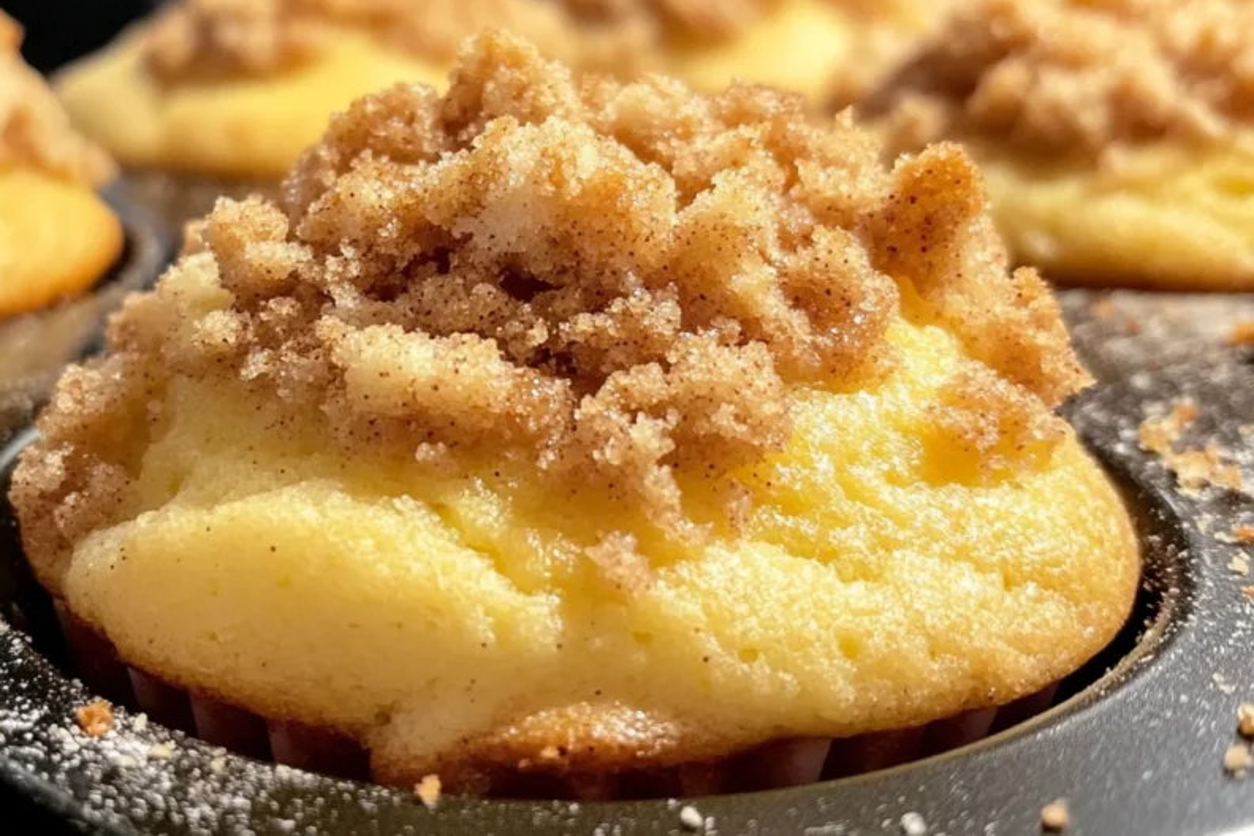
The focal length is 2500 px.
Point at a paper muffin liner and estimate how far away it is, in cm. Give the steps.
Location: (532, 786)
Opposite edges: (79, 673), (1036, 713)
Apparent size = √((1036 - 79)² + (713 - 673)²) = 958 px
Physical size ≈ 6.8 cm
Depth = focal length · physical size / apparent size = 2500 · 6.8 / 958 = 17.7 cm
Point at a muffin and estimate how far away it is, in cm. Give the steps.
Location: (586, 439)
Opposite edges: (19, 463), (1072, 439)
Apparent size = √((1072 - 19)² + (463 - 439)²) = 1053 px
Physical size ≈ 7.5 cm
Depth = focal length · physical size / apparent size = 2500 · 7.5 / 1053 = 17.8 cm
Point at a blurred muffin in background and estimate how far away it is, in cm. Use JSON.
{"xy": [295, 41], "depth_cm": 32.2}
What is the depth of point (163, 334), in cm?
19.3
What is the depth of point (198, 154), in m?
0.319
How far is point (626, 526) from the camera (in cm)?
17.2
